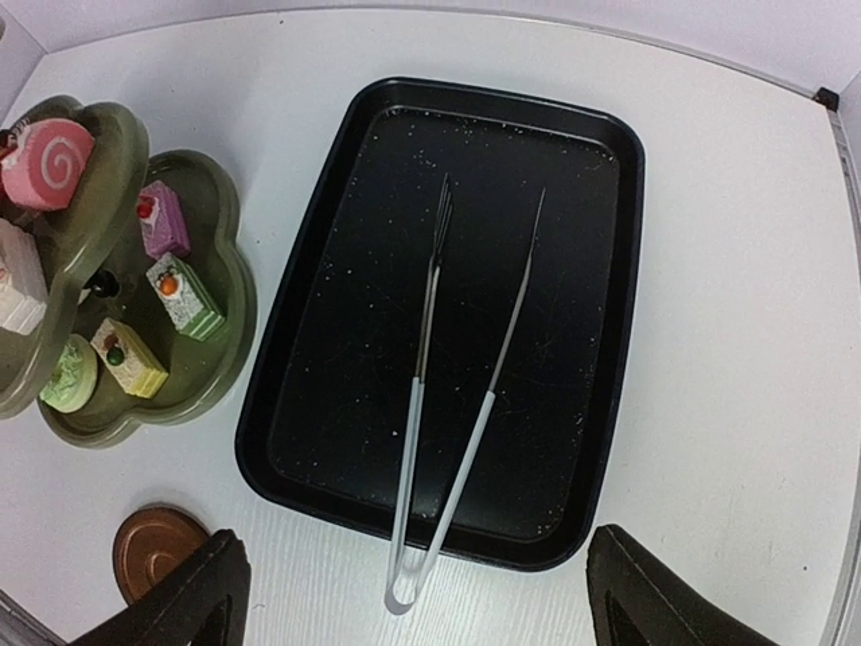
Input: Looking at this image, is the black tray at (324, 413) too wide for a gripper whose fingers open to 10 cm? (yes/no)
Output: Yes
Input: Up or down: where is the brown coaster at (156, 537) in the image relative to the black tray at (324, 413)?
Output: Down
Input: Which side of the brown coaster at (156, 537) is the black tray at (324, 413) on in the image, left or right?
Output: Right
